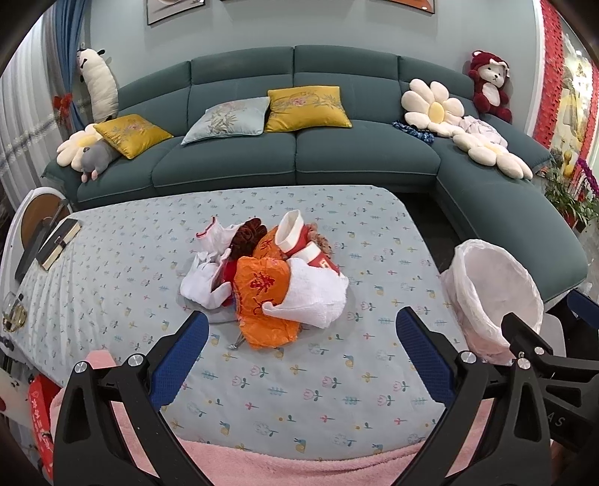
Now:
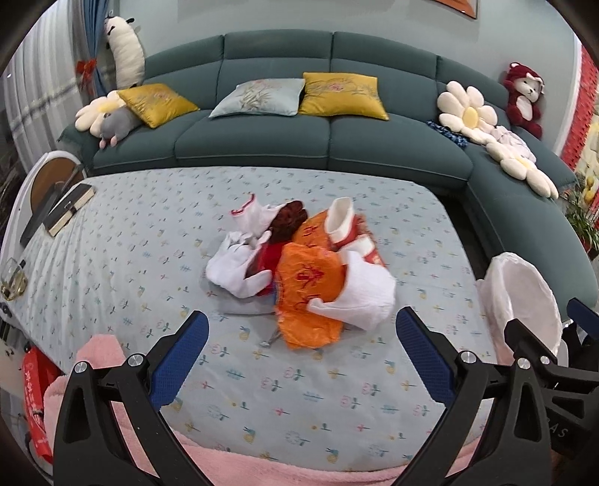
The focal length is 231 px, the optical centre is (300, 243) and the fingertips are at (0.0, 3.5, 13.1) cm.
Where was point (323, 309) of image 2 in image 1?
[274, 311]
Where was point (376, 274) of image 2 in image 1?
[321, 276]
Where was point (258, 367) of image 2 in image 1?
[228, 367]
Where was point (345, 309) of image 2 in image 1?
[293, 309]
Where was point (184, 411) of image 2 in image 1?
[169, 410]
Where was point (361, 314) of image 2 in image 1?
[310, 313]
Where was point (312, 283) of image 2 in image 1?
[264, 290]
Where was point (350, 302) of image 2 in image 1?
[297, 302]
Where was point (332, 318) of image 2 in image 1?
[287, 319]
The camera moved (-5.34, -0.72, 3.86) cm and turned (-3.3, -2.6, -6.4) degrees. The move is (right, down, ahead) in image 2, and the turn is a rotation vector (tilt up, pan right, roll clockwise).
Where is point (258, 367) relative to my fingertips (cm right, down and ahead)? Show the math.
Match in image 1: (228, 367)
Lens distortion: too large to triangulate
Estimated depth ≈ 25.1 cm
Right of the camera ≈ -5.1 cm
Down from the camera ≈ 15.3 cm
Offset = (right, down, depth) − fingertips = (-5.1, 15.3, 25.1) − (0.0, 3.5, 13.1) = (-5.1, 11.8, 12.0) cm
Is that point where the fingertips would close? no
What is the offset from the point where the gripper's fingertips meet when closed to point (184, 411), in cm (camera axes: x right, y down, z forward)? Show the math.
Match in image 1: (169, 410)
Lens distortion: too large to triangulate
Estimated depth ≈ 20.0 cm
Right of the camera ≈ -14.3 cm
Down from the camera ≈ 20.6 cm
Offset = (right, down, depth) − fingertips = (-14.3, 20.6, 20.0) − (0.0, 3.5, 13.1) = (-14.3, 17.1, 6.9) cm
Is that point where the fingertips would close? no
